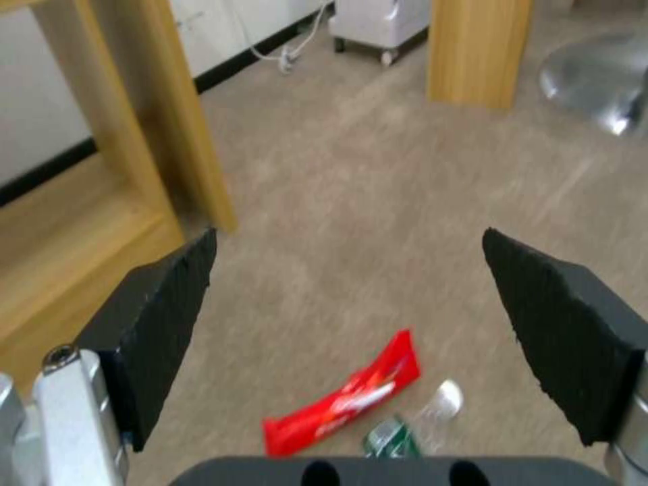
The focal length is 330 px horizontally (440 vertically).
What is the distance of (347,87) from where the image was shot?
3.716ft

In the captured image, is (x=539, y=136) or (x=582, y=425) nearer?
(x=582, y=425)

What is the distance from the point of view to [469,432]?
0.444m

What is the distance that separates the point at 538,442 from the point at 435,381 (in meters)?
0.138

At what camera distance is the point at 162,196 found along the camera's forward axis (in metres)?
0.653

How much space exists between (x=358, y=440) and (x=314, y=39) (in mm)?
1367

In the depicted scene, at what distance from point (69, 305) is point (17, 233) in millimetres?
247

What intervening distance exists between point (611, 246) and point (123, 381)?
764 millimetres

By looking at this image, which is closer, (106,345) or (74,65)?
(106,345)

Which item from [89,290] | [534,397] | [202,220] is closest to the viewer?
[534,397]

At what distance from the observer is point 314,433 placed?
44.2 cm

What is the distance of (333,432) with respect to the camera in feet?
1.530

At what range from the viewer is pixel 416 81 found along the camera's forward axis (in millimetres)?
1090

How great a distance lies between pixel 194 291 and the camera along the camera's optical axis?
108 millimetres

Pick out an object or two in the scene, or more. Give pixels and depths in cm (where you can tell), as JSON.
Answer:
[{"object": "small bottle", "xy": [416, 424]}, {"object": "glossy red wrapper", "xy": [344, 401], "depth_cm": 44.9}]

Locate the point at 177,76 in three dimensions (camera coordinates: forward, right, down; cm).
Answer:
(57.9, -26.2, -22.2)

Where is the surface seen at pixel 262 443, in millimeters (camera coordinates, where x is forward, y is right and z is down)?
(474, -90, 218)

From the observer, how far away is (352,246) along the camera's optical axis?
0.683m
